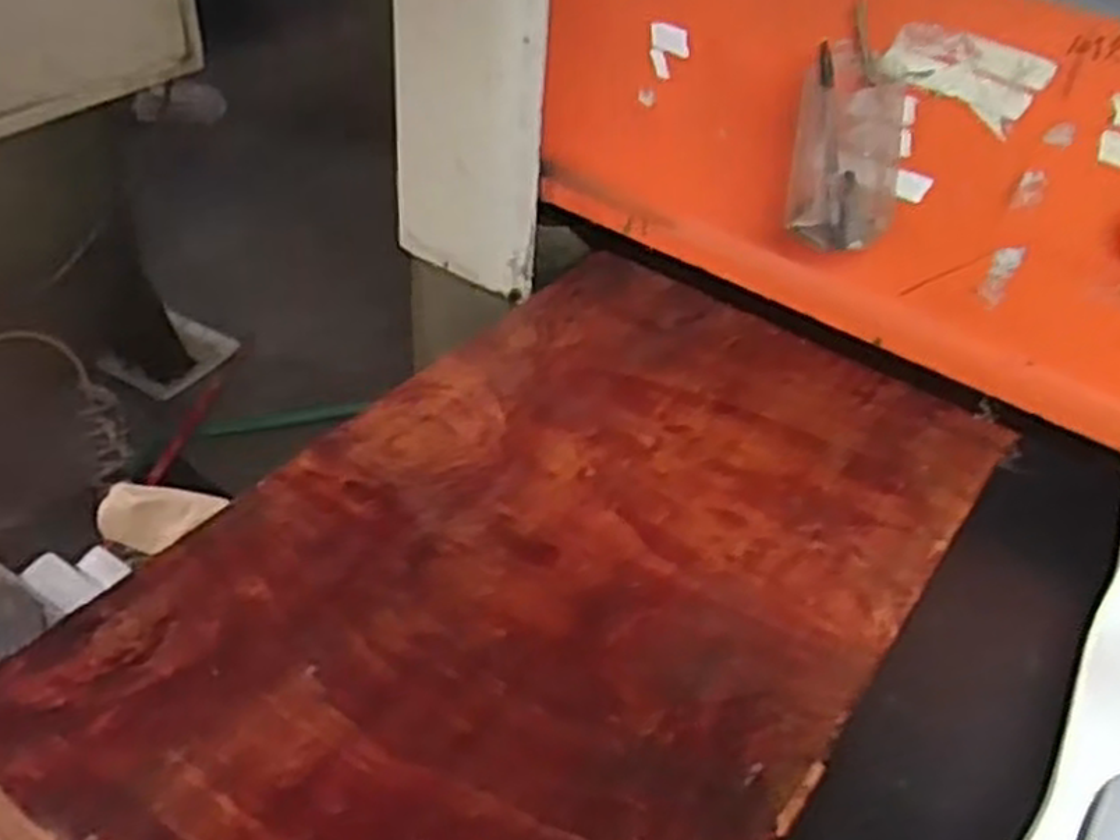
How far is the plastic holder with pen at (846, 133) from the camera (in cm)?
71.8
